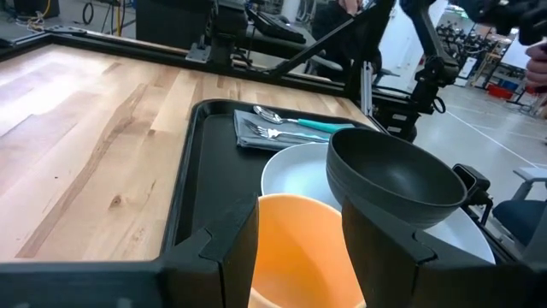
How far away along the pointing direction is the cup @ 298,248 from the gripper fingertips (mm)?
Approx. 82 mm.
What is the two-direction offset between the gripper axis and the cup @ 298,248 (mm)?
Right: 8 mm, down: 86 mm.
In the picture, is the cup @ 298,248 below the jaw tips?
Yes.
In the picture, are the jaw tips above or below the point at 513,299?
Above.
